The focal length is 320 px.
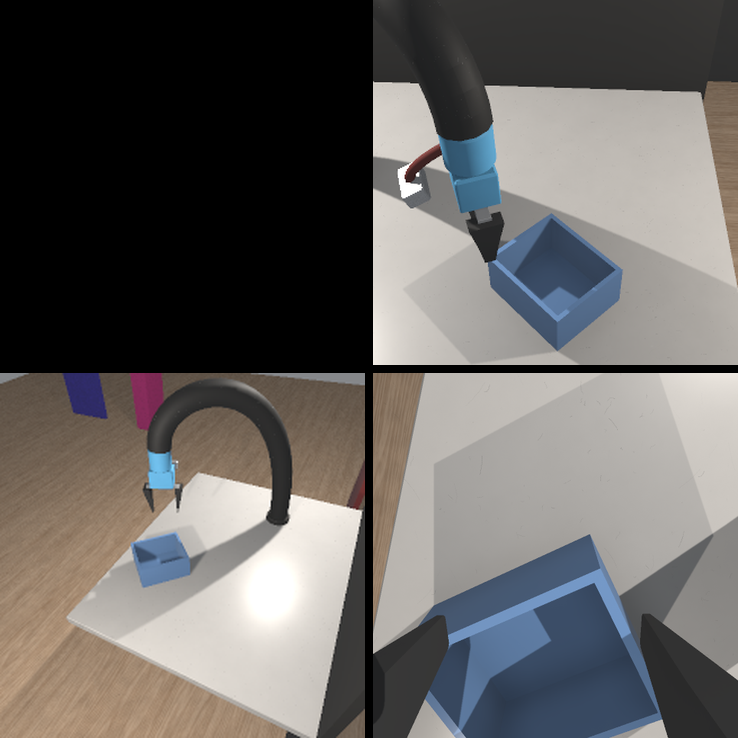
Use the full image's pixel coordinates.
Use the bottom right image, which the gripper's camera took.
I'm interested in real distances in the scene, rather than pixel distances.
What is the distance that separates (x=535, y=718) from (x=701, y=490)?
258 millimetres

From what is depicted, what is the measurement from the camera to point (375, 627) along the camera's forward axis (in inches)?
12.89

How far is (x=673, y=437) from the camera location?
0.861 ft

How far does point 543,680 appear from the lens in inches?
13.51

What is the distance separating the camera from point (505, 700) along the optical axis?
0.353 m

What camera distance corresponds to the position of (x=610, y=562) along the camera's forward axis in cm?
30.0

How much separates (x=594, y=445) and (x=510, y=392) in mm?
77

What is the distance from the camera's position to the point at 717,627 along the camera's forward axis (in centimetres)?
32.2

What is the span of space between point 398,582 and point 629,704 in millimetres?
237

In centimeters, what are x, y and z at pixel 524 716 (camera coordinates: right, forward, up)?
(-3.0, 32.0, -15.9)

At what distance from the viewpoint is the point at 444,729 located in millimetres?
372

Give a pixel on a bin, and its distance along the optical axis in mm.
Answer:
(543, 654), 332 mm

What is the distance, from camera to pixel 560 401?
255mm

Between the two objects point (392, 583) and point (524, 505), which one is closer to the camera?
point (524, 505)

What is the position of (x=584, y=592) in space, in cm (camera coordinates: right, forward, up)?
(2.8, 30.8, -3.5)

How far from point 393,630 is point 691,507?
0.309 m

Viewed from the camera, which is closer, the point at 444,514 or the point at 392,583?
the point at 444,514
